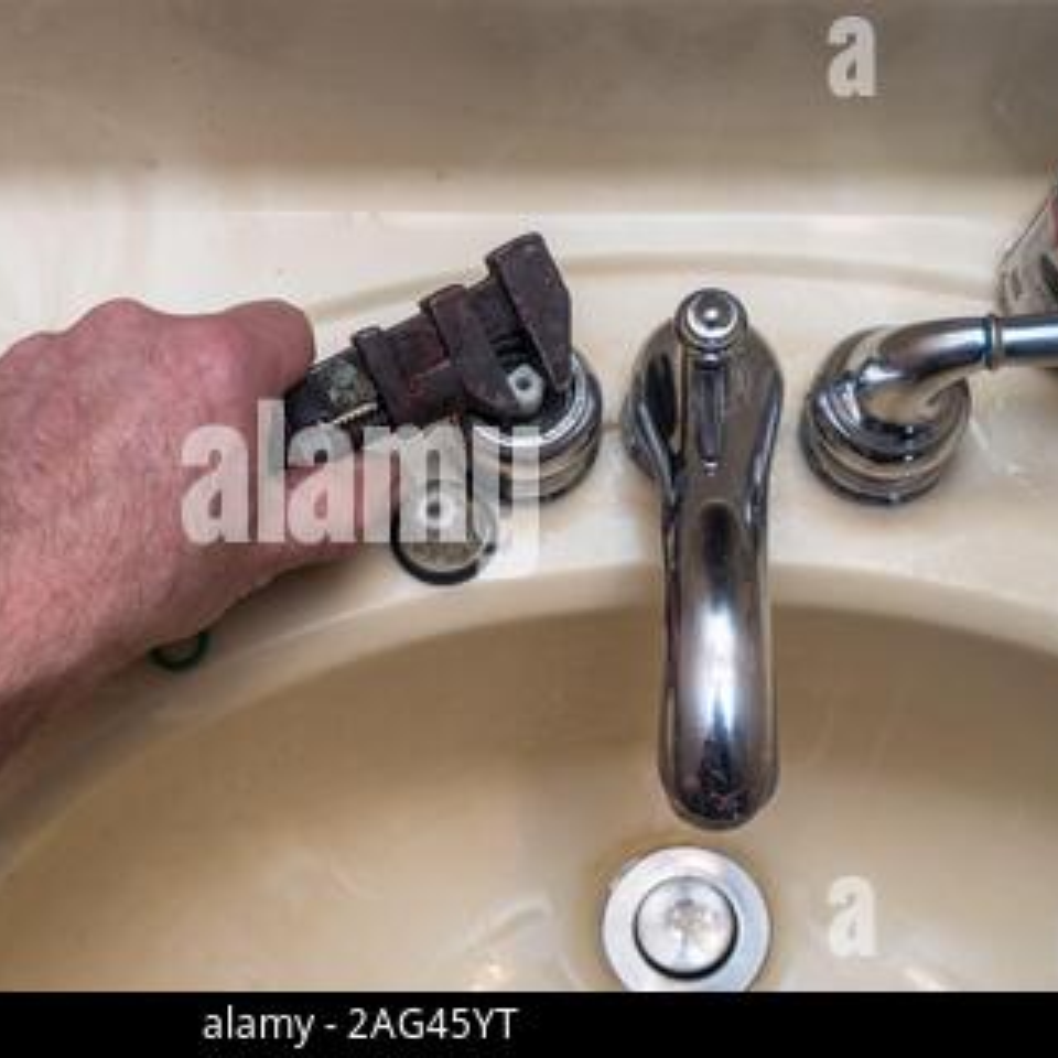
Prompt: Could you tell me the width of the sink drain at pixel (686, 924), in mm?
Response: 56 millimeters

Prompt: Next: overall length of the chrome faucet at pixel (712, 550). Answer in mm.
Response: 148 millimeters

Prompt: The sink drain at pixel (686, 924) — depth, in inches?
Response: 34.9 inches

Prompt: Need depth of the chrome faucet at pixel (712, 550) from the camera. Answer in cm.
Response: 72.4 centimeters

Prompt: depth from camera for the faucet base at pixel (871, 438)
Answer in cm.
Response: 78.5 centimeters

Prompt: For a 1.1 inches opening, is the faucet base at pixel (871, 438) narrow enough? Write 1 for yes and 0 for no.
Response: 0

